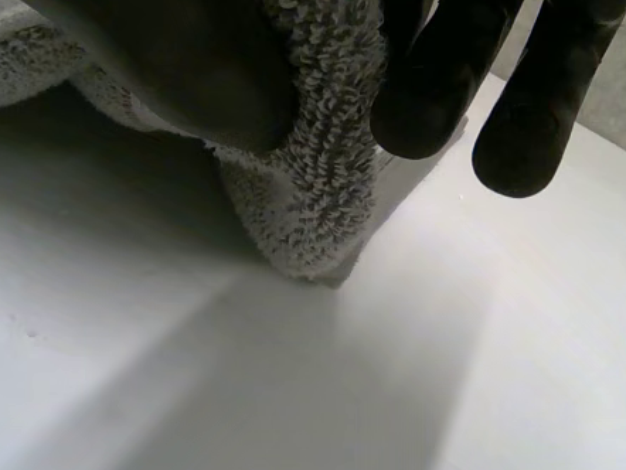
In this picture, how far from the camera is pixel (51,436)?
14.0 cm.
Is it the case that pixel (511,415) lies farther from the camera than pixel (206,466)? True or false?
True.
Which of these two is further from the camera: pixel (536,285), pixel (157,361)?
Pixel (536,285).
